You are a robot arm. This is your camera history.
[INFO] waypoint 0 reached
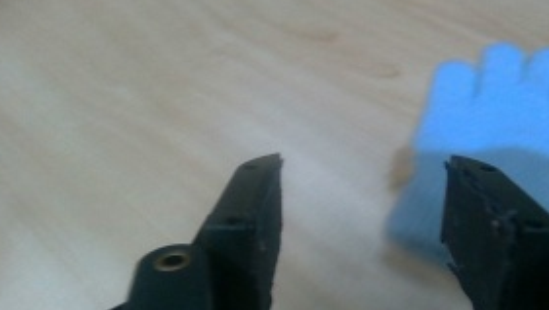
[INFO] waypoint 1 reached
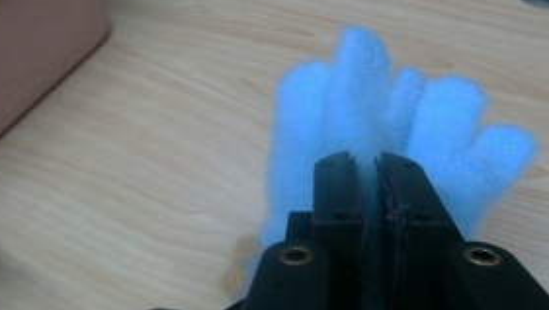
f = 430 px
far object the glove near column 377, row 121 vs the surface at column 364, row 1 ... The surface at column 364, row 1.
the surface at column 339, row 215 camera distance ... 7.5 centimetres.
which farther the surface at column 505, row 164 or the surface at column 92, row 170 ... The surface at column 92, row 170.
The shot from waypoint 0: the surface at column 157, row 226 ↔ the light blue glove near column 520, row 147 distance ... 15.3 centimetres.
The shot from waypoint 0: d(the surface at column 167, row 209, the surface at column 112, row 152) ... 4.4 centimetres.
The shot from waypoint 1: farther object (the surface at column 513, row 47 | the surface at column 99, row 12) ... The surface at column 99, row 12.
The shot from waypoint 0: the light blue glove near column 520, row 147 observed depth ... 16.3 centimetres.
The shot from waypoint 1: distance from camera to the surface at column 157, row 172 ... 25.4 centimetres.
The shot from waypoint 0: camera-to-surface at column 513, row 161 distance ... 15.9 centimetres.
